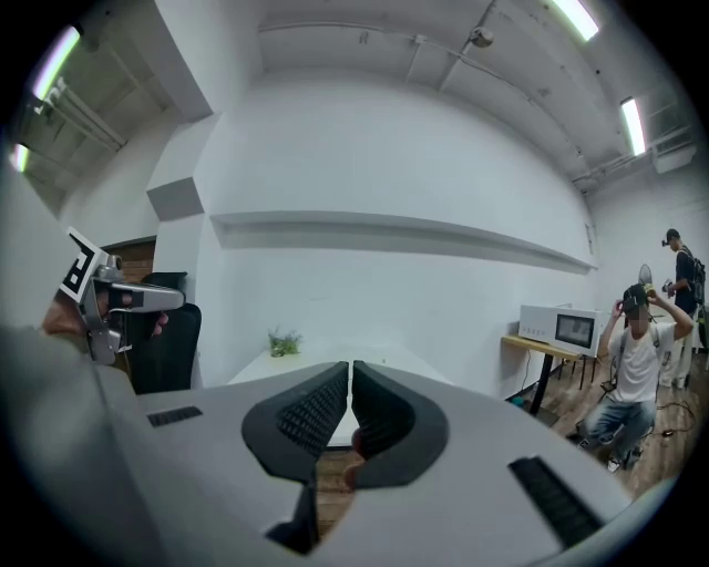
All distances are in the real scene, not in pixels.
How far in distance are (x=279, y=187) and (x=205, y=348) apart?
3.063ft

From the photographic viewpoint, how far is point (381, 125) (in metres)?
0.87

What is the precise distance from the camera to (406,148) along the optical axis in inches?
34.44

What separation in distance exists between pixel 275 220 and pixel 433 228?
95.6 centimetres

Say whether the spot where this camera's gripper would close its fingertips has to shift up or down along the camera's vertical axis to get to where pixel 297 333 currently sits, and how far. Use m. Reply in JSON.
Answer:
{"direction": "down", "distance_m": 0.239}

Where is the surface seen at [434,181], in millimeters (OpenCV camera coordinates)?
(482, -608, 877)

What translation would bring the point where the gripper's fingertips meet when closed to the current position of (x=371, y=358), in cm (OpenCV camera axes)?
(8.6, 33.2, 67.5)

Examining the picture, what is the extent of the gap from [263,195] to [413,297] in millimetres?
1013

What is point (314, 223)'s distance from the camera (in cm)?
92.7

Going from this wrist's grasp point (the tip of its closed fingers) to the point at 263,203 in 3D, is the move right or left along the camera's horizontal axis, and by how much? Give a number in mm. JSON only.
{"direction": "left", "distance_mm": 460}

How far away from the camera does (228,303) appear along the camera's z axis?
0.83 m

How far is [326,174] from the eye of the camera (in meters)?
0.79

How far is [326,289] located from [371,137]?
3.192ft

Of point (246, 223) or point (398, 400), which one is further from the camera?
point (246, 223)

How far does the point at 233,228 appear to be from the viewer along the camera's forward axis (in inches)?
33.92

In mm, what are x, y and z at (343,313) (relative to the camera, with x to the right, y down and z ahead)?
(-65, 186, 915)

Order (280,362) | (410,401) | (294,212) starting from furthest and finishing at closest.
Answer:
(294,212) → (280,362) → (410,401)

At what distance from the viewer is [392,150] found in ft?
2.82

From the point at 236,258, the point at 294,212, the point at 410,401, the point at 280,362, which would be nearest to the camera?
the point at 410,401

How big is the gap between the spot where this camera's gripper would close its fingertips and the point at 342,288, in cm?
82.0

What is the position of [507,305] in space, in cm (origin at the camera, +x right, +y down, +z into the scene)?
(124.8, 20.2, 108.6)

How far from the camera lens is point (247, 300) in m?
0.85

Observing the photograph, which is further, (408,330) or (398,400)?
(408,330)

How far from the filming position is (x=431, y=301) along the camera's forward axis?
990 millimetres

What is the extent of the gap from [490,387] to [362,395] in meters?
1.66

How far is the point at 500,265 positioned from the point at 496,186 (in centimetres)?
62.5
